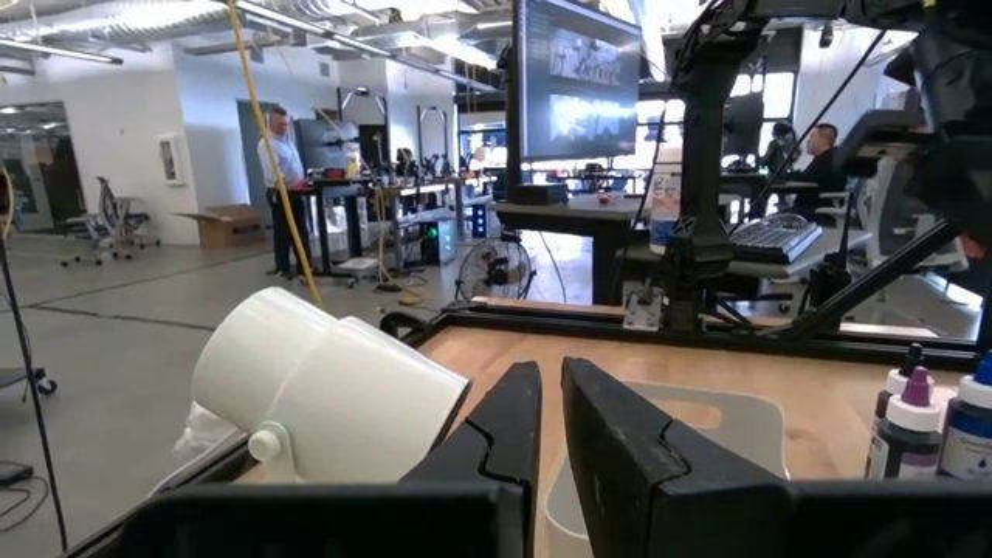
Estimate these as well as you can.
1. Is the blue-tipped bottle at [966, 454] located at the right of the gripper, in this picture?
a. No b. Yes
b
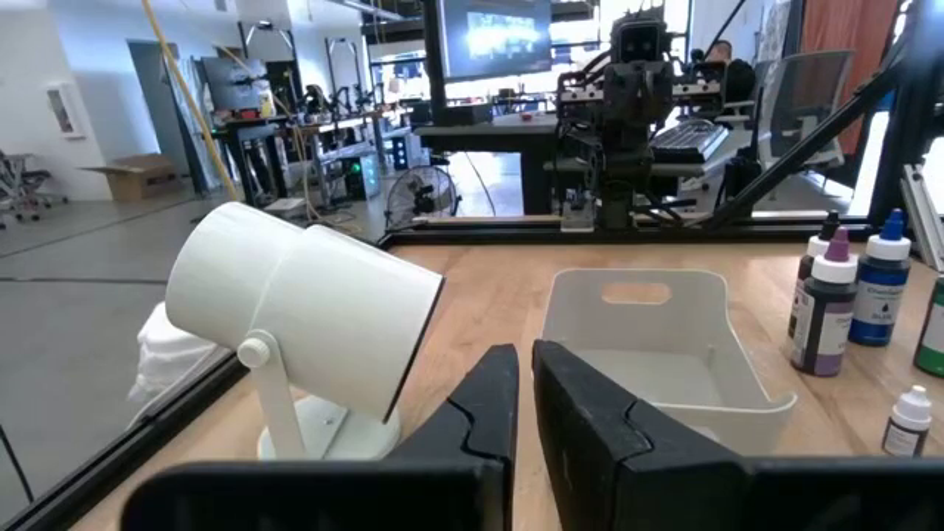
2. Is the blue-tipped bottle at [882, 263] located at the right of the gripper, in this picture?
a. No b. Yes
b
